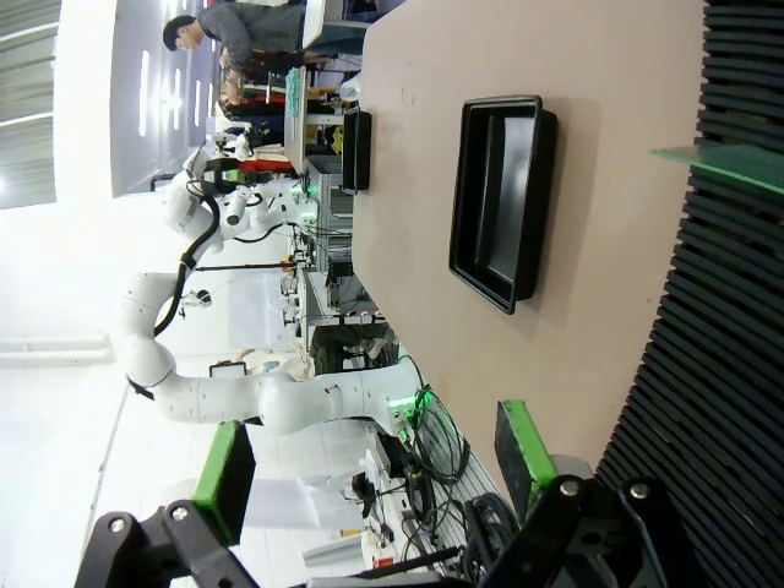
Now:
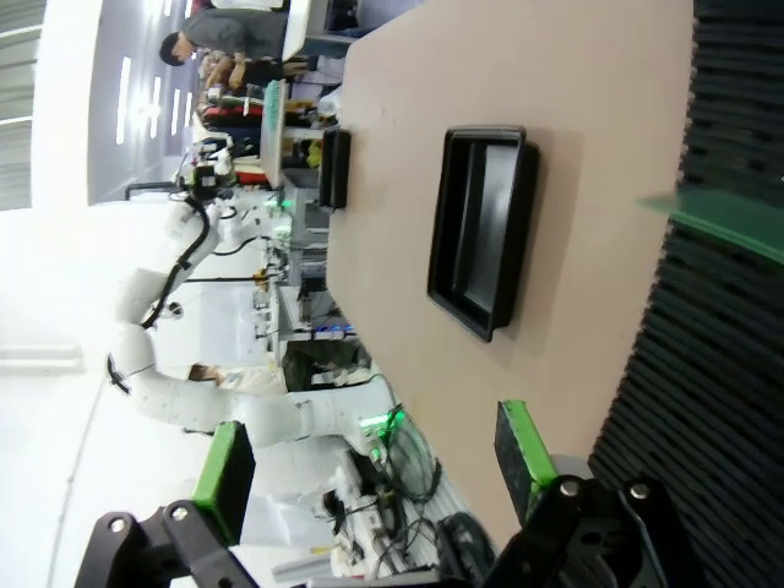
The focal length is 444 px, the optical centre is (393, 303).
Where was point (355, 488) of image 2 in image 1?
[385, 470]
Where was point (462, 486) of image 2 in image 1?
[489, 467]
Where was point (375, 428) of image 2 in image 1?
[403, 408]
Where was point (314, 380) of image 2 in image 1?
[345, 364]
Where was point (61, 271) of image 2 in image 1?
[89, 264]
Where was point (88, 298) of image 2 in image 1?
[116, 289]
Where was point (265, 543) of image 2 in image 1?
[294, 526]
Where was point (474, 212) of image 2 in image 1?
[494, 185]
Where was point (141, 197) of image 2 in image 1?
[166, 188]
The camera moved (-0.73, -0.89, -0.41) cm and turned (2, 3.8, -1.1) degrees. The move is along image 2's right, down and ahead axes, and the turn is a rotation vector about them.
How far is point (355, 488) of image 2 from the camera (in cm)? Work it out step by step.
Same point in image 1: (385, 470)
Lens distortion: too large to triangulate
Depth by eye ≈ 121.8 cm
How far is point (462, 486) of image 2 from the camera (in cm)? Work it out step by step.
Same point in image 1: (489, 467)
Lens distortion: too large to triangulate
Depth by eye ≈ 49.4 cm
